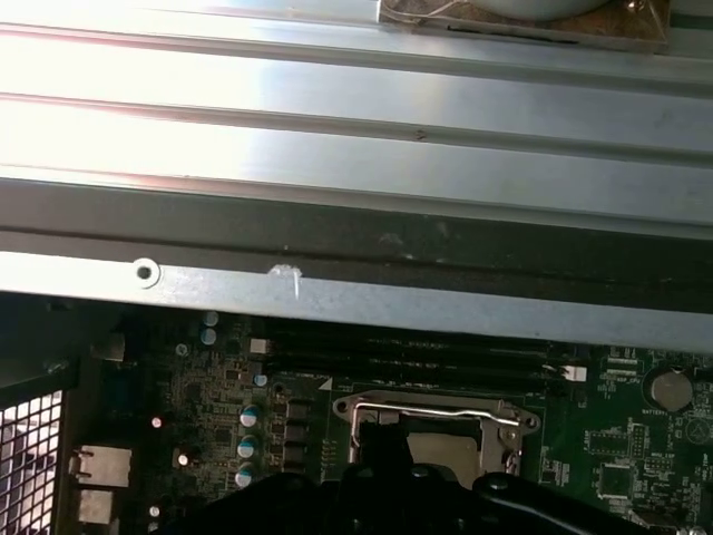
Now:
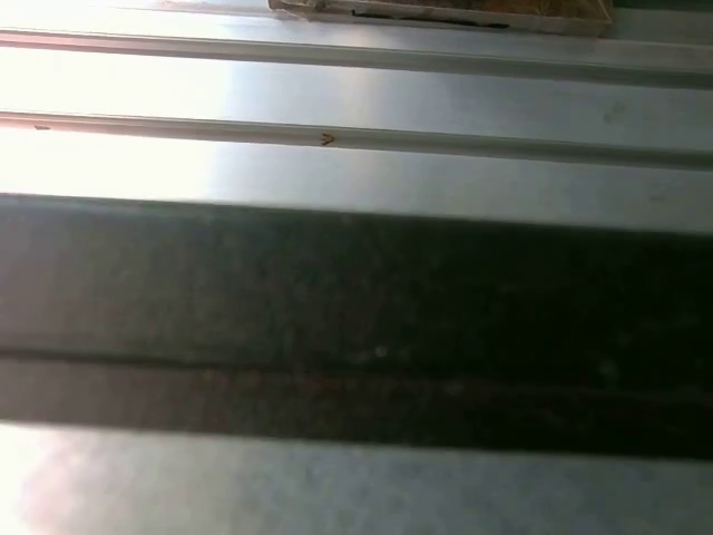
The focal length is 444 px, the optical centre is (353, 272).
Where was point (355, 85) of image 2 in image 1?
[448, 90]
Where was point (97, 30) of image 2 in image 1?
[232, 36]
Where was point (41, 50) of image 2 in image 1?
[185, 52]
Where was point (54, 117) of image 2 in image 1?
[196, 110]
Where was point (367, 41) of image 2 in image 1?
[459, 53]
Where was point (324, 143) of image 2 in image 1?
[419, 138]
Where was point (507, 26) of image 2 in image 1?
[577, 42]
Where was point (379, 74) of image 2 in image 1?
[468, 81]
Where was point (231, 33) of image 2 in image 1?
[344, 42]
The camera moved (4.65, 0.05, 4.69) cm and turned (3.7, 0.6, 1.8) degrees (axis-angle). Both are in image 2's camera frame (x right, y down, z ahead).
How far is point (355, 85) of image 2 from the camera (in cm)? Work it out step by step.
In image 1: (448, 90)
Lens distortion: small
Corrected for the turn = (448, 90) rotated by (-3.7, -0.6, -1.8) degrees = (436, 120)
Shift in x = 436 - 355 = 81 px
Pixels from centre = 436 - 353 = 83 px
Depth = (focal length × move right - pixels from centre × move ahead) / shift = (444 × 4.65 - 83 × 4.69) / 81 = (2064.6 - 389.27) / 81 = 1675.33 / 81 = 20.7 cm
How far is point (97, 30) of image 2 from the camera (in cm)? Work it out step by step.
In image 1: (232, 36)
Lens distortion: small
Corrected for the turn = (232, 36) rotated by (-3.7, -0.6, -1.8) degrees = (224, 75)
Shift in x = 224 - 97 = 127 px
Pixels from centre = 224 - 353 = -129 px
Depth = (focal length × move right - pixels from centre × move ahead) / shift = (444 × 4.65 - (-129) × 4.69) / 127 = (2064.6 - (-605.01)) / 127 = 2669.61 / 127 = 21.0 cm
